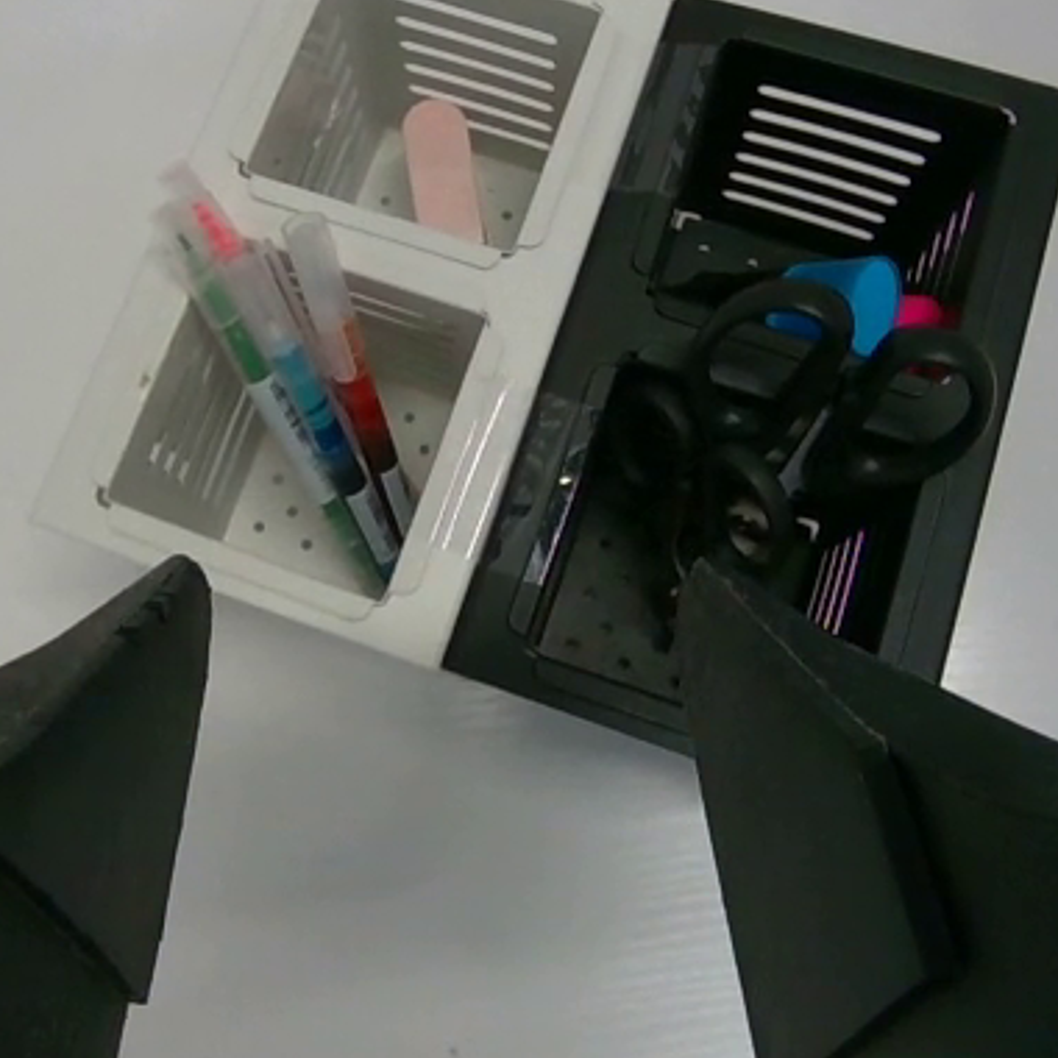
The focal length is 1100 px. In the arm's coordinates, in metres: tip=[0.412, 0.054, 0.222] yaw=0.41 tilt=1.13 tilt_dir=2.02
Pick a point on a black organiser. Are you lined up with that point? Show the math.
Black organiser: pixel (786, 140)
Spot straight below the gripper: (485, 648)
Error right in the image ≈ 0.088 m
Error up in the image ≈ 0.148 m
Image right, in the arm's axes = (cos(yaw), sin(yaw)) = (cos(0.41), sin(0.41)) = (0.917, 0.399)
Image up, in the arm's axes = (-sin(yaw), cos(yaw)) = (-0.399, 0.917)
Move = error right × image right + error up × image up = 0.088 × (0.917, 0.399) + 0.148 × (-0.399, 0.917) = (0.022, 0.171) m
Goal = tip + move = (0.412, 0.054) + (0.022, 0.171) = (0.434, 0.225) m
Distance to move = √(0.022² + 0.171²) = 0.172 m
Lined up (within 0.02 m)? 0.172 ≥ 0.02, so no
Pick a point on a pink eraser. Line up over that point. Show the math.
Pink eraser: pixel (438, 154)
Spot straight below the gripper: (485, 648)
Error right in the image ≈ -0.016 m
Error up in the image ≈ 0.161 m
Image right, in the arm's axes = (cos(yaw), sin(yaw)) = (cos(0.41), sin(0.41)) = (0.917, 0.399)
Image up, in the arm's axes = (-sin(yaw), cos(yaw)) = (-0.399, 0.917)
Move = error right × image right + error up × image up = -0.016 × (0.917, 0.399) + 0.161 × (-0.399, 0.917) = (-0.079, 0.141) m
Goal = tip + move = (0.412, 0.054) + (-0.079, 0.141) = (0.333, 0.195) m
Distance to move = √((-0.079)² + 0.141²) = 0.162 m
Lined up before the move (within 0.02 m)? 0.162 ≥ 0.02, so no
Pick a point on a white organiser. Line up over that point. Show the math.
White organiser: pixel (382, 15)
Spot straight below the gripper: (485, 648)
Error right in the image ≈ -0.029 m
Error up in the image ≈ 0.186 m
Image right, in the arm's axes = (cos(yaw), sin(yaw)) = (cos(0.41), sin(0.41)) = (0.917, 0.399)
Image up, in the arm's axes = (-sin(yaw), cos(yaw)) = (-0.399, 0.917)
Move = error right × image right + error up × image up = -0.029 × (0.917, 0.399) + 0.186 × (-0.399, 0.917) = (-0.101, 0.159) m
Goal = tip + move = (0.412, 0.054) + (-0.101, 0.159) = (0.311, 0.213) m
Distance to move = √((-0.101)² + 0.159²) = 0.188 m
Lined up before the move (within 0.02 m)? 0.188 ≥ 0.02, so no
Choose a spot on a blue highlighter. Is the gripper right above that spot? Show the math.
Blue highlighter: pixel (867, 282)
Spot straight below the gripper: (485, 648)
Error right in the image ≈ 0.093 m
Error up in the image ≈ 0.084 m
Image right, in the arm's axes = (cos(yaw), sin(yaw)) = (cos(0.41), sin(0.41)) = (0.917, 0.399)
Image up, in the arm's axes = (-sin(yaw), cos(yaw)) = (-0.399, 0.917)
Move = error right × image right + error up × image up = 0.093 × (0.917, 0.399) + 0.084 × (-0.399, 0.917) = (0.052, 0.114) m
Goal = tip + move = (0.412, 0.054) + (0.052, 0.114) = (0.464, 0.168) m
Distance to move = √(0.052² + 0.114²) = 0.125 m
Lined up (within 0.02 m)? 0.125 ≥ 0.02, so no
